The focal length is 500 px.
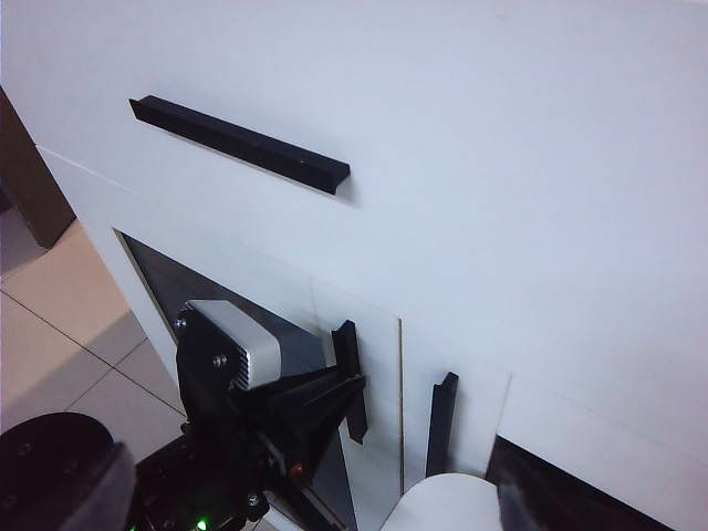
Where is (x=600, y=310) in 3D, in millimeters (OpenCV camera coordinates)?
(99, 19, 209)

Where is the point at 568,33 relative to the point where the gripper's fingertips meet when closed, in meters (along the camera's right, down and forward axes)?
(0.072, -0.107, 0.057)

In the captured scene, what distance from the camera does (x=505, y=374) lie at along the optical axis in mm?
273

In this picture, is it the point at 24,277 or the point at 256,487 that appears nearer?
the point at 256,487

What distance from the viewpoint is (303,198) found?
0.276 m

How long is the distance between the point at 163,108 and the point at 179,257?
16.4cm

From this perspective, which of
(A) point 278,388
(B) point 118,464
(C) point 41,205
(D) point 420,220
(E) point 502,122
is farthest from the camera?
(C) point 41,205

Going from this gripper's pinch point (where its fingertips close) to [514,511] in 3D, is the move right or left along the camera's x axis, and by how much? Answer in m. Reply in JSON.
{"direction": "right", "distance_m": 0.036}

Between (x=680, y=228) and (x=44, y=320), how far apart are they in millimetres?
1562

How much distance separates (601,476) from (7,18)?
46.5 cm

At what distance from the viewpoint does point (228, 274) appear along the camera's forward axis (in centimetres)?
38.9

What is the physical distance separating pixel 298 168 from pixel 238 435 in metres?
0.156

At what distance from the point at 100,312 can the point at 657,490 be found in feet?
4.693

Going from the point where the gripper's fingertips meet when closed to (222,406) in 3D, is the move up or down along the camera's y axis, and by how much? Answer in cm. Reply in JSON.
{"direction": "down", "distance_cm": 3.8}

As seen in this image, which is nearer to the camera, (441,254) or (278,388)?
(441,254)

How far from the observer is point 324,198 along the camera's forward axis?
0.265 metres

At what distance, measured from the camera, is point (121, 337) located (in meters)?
1.332

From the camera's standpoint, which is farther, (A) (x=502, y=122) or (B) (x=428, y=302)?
(B) (x=428, y=302)

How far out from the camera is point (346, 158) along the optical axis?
0.779ft

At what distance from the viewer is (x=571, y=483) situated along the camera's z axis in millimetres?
302

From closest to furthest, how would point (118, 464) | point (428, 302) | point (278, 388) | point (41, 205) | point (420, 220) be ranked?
point (118, 464), point (420, 220), point (428, 302), point (278, 388), point (41, 205)

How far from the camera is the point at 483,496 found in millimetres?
333

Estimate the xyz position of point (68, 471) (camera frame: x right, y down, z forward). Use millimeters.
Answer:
(-128, 91, 221)

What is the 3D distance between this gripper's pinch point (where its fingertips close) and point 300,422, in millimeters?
221

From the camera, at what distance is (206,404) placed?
0.277 meters

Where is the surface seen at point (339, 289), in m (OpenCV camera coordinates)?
(-0.013, 0.016, 0.314)

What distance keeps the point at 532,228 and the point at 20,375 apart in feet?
4.681
